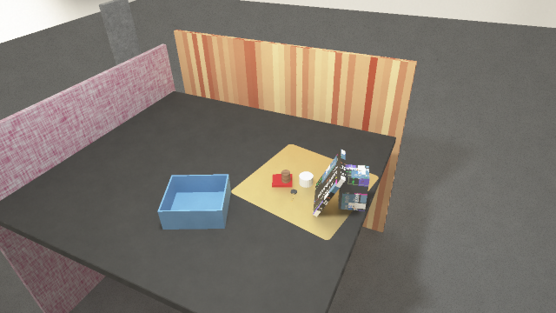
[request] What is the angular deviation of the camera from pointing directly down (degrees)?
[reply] 55 degrees
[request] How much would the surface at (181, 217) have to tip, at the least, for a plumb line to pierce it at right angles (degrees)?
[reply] 90 degrees
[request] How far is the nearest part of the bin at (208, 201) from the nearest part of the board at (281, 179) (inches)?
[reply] 5.1 inches
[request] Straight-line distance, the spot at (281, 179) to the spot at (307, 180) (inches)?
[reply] 3.3 inches
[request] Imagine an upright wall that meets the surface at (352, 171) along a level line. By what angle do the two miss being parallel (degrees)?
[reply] 90 degrees
